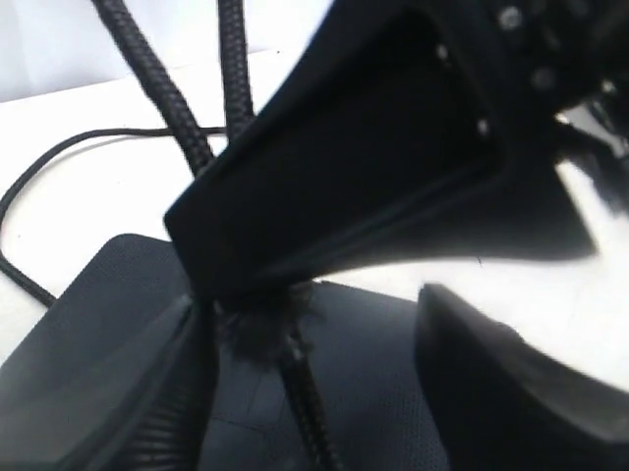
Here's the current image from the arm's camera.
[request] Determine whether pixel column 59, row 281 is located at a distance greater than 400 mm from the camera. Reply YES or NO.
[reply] NO.
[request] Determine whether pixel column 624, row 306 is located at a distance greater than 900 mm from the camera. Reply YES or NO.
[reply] NO.
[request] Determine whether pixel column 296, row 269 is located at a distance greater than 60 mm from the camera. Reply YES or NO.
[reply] YES.
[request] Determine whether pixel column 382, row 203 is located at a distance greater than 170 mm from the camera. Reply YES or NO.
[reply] NO.
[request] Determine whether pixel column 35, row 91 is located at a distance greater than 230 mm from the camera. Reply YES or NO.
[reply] YES.
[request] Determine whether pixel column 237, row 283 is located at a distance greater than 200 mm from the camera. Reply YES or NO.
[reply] NO.
